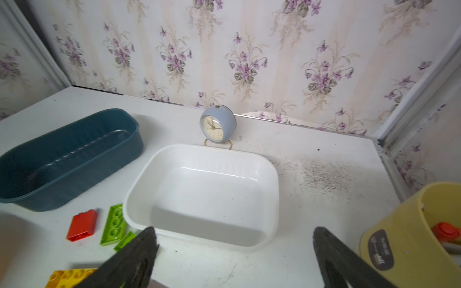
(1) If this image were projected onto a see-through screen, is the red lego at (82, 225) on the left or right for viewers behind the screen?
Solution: right
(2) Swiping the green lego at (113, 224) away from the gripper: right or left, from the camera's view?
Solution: left
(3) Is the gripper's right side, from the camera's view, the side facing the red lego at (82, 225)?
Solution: no
